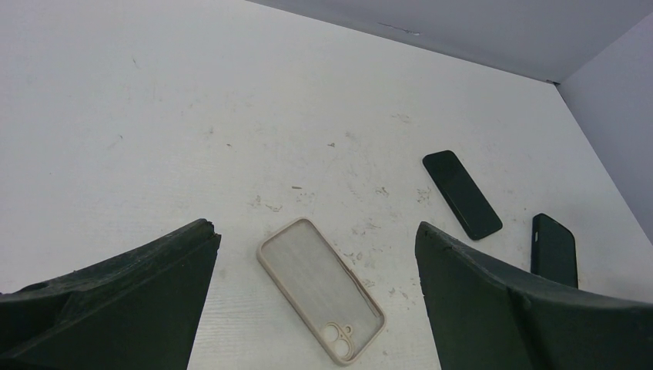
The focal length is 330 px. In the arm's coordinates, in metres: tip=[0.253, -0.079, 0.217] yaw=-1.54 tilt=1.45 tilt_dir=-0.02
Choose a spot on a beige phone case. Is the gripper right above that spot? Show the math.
Beige phone case: at (319, 286)
Going straight down, the gripper lands at: (239, 314)
Gap right in the image ~ 0.081 m
Gap up in the image ~ 0.036 m
Image right, in the arm's axes = (cos(yaw), sin(yaw)) = (cos(-1.54), sin(-1.54)) = (0.031, -1.000)
Image up, in the arm's axes = (-sin(yaw), cos(yaw)) = (1.000, 0.031)
Move = gap right * image right + gap up * image up = 0.081 * (0.031, -1.000) + 0.036 * (1.000, 0.031) = (0.039, -0.080) m
Goal = tip + move = (0.253, -0.079) + (0.039, -0.080) = (0.292, -0.159) m
Length of the move = sqrt(0.039**2 + (-0.080)**2) = 0.089 m
Lined up (within 0.02 m)? 0.089 >= 0.02, so no
